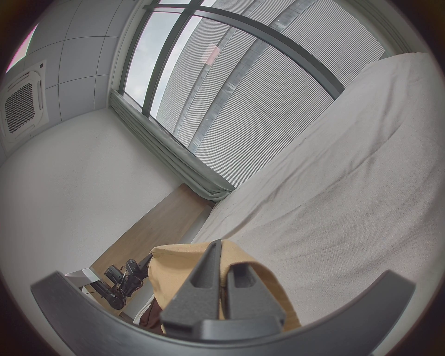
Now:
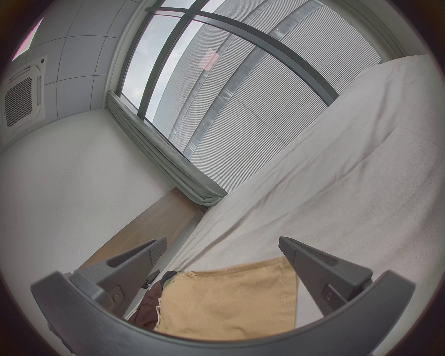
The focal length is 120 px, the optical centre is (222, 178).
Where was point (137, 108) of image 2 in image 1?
[141, 105]
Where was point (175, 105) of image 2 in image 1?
[180, 102]
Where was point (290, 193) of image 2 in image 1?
[300, 187]
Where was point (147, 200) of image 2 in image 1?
[156, 197]
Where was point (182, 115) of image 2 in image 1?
[187, 111]
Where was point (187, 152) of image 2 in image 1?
[192, 148]
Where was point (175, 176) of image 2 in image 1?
[183, 172]
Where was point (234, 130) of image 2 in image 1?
[240, 125]
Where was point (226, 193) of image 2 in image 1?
[233, 188]
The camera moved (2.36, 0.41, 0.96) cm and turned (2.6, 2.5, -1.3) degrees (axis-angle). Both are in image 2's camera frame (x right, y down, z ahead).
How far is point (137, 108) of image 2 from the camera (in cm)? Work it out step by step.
Match in image 1: (141, 105)
Lens distortion: too large to triangulate
Estimated depth ≈ 143.2 cm
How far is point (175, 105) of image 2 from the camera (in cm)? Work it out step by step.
Match in image 1: (180, 102)
Lens distortion: too large to triangulate
Estimated depth ≈ 115.8 cm
